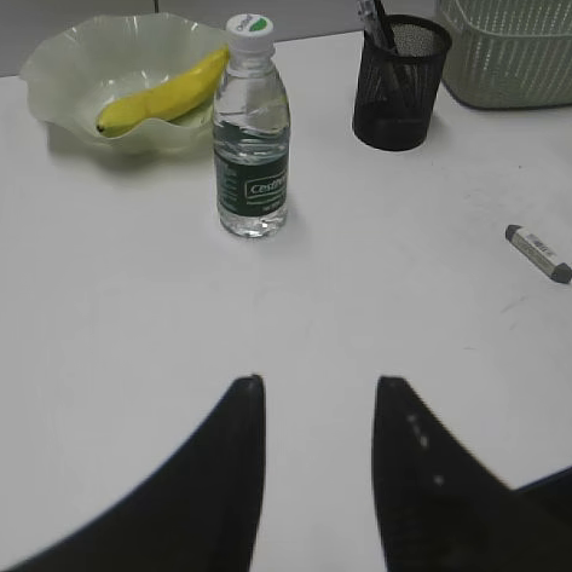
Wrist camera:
1. Right or left: which way to slide the gripper toward the bottle?
left
2. gripper pushed 0.4 meters where it points... still short of the bottle?
no
